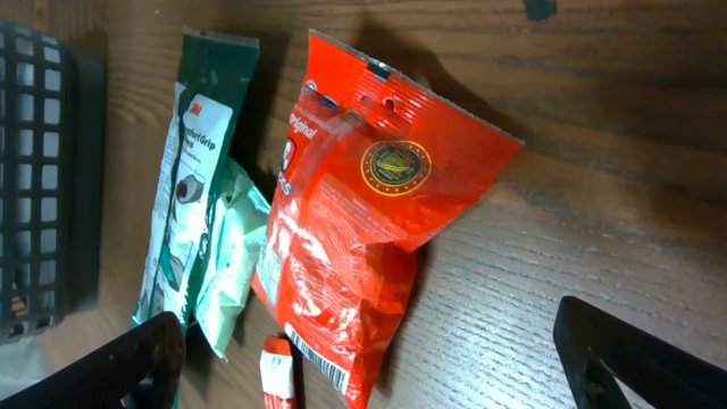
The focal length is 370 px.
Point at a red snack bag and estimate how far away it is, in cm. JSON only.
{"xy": [394, 159], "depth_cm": 15.1}
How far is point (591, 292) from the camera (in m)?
0.134
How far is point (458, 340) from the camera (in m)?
0.166
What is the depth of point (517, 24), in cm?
14.9
